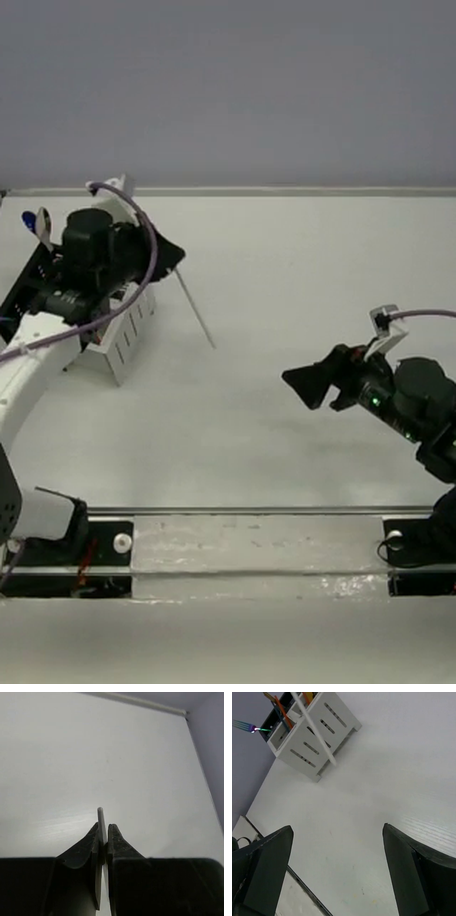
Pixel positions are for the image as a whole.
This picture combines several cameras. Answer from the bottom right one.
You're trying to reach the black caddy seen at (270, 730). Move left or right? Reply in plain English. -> To grasp the black caddy seen at (270, 730), the jaws have to slide left.
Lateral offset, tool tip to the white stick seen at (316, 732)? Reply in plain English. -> With respect to the gripper tips, the lateral displacement of the white stick seen at (316, 732) is 5.4 cm left.
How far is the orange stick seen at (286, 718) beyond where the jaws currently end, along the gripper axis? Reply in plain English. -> The approach-axis offset between the TCP and the orange stick seen at (286, 718) is 36.3 cm.
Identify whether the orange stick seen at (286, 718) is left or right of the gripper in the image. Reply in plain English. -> In the photo, the orange stick seen at (286, 718) is found to the left of the gripper.
